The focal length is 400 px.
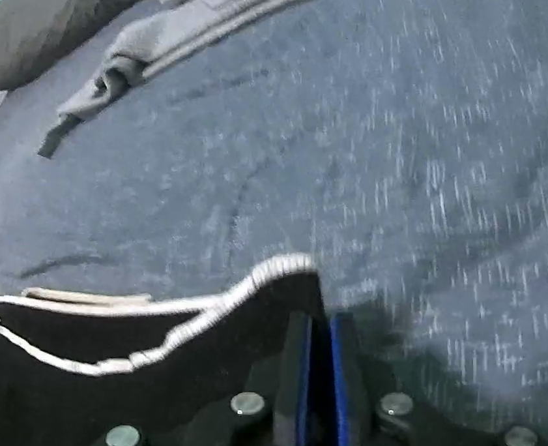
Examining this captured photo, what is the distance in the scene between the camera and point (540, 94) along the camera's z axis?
0.624 ft

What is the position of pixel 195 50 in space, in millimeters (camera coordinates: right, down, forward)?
(-98, -205, 445)

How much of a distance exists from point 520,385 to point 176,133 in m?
0.324

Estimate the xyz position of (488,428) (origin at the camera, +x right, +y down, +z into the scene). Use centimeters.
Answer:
(8.3, 8.3, 12.8)

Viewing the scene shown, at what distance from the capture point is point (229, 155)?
0.968 feet

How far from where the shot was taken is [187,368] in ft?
0.571

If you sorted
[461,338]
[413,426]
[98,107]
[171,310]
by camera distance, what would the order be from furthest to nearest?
[98,107] > [171,310] > [461,338] > [413,426]

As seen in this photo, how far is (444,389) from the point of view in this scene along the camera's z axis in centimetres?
14.5

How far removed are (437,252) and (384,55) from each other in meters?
0.176

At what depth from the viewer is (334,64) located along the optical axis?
11.84 inches

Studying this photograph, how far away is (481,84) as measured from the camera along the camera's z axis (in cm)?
21.7

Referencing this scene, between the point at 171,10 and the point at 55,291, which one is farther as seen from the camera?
the point at 171,10

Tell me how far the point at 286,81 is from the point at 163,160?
12.4cm

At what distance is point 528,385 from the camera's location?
0.127 m

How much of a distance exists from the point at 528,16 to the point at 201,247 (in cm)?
29.2

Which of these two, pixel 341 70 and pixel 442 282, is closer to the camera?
pixel 442 282

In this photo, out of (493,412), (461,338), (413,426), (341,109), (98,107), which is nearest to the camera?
(413,426)

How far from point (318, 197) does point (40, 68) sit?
0.954 meters

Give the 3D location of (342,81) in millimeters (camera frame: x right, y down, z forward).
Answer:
(50, -106, 284)

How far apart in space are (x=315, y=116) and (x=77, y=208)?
252mm

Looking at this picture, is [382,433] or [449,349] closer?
[382,433]

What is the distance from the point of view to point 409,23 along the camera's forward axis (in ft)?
0.946

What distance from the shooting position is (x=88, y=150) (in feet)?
1.397
